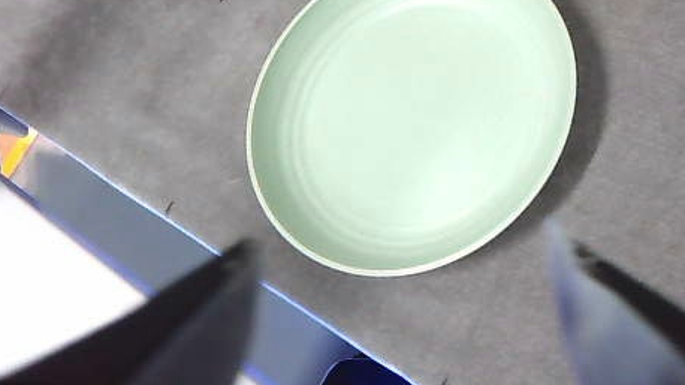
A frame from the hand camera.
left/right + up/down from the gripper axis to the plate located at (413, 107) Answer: The gripper should go 0.2 centimetres to the right and 6.1 centimetres down.
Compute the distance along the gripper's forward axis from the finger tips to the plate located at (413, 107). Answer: 25.3 centimetres ahead.
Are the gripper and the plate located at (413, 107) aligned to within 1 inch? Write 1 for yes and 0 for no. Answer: 0
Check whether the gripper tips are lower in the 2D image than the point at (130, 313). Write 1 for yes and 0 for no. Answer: 0.
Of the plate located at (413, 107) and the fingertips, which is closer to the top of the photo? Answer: The plate located at (413, 107) is nearer the top of the photo than the fingertips.
